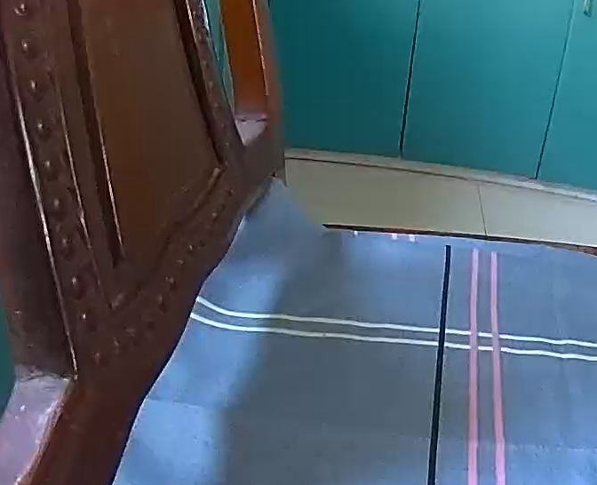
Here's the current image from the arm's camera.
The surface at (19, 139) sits 0.155 m from the camera.
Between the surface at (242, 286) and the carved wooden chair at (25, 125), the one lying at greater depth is the surface at (242, 286).
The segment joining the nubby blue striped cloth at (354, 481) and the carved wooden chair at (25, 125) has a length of 0.204 m.
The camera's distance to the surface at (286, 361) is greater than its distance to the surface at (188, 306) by 0.056 m.
